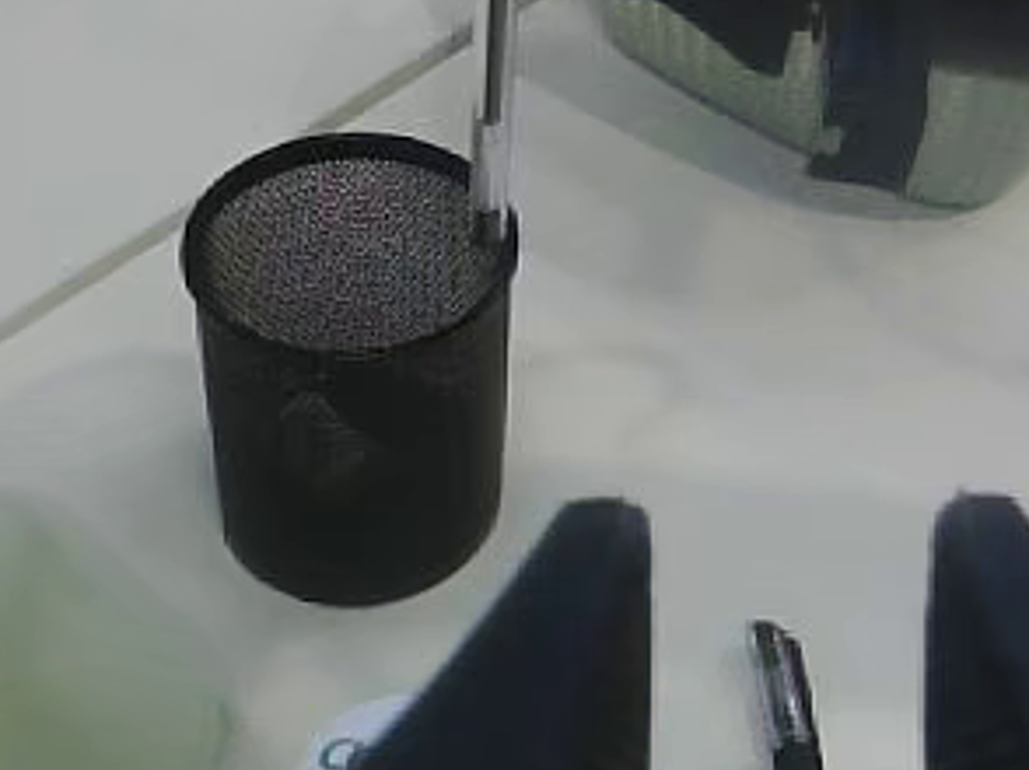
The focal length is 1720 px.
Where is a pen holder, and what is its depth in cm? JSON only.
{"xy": [355, 372], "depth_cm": 41.4}
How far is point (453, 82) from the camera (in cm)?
65.6
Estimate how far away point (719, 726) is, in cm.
46.2
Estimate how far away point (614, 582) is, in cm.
10.2
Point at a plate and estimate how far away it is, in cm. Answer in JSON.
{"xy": [26, 687], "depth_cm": 41.3}
